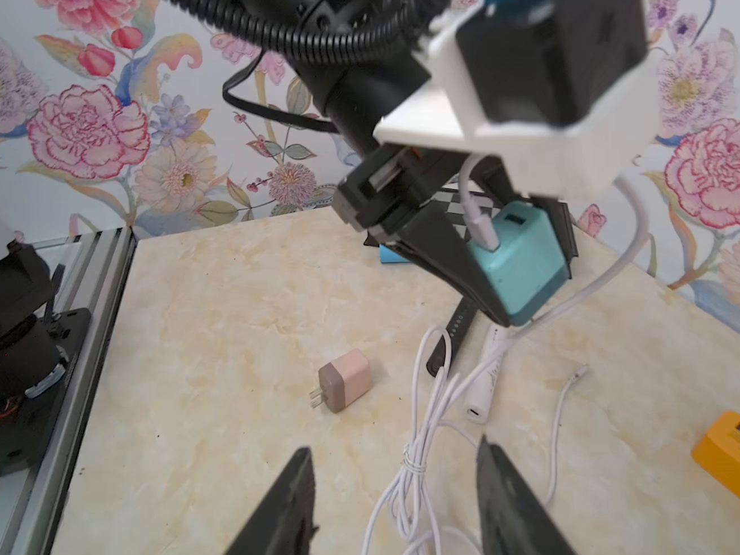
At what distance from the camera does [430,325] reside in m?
0.468

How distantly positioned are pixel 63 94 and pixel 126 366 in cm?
39.3

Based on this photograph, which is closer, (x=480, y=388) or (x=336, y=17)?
(x=336, y=17)

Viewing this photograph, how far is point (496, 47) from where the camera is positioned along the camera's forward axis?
0.245ft

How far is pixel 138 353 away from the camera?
454 millimetres

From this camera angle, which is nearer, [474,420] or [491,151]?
[491,151]

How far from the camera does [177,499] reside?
1.082 feet

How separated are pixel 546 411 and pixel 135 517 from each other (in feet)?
1.201

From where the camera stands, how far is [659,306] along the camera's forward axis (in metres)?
0.480

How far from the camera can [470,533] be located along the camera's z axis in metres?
0.295

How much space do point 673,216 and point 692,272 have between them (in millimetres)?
76

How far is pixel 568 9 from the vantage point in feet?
0.203

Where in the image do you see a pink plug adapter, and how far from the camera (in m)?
(346, 381), 0.363 m

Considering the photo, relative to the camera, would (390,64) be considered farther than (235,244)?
No

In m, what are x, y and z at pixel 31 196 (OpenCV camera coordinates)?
(-0.515, -0.118, 0.613)

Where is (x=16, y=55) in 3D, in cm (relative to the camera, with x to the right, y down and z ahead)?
(-46.8, -27.6, 52.4)

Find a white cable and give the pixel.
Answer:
(475, 213)

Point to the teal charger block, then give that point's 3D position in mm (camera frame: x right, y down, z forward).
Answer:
(519,260), at (66, -7, 161)

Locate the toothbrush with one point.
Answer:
[490, 362]

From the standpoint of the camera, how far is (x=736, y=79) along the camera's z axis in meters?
0.396

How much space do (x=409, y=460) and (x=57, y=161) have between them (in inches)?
25.69
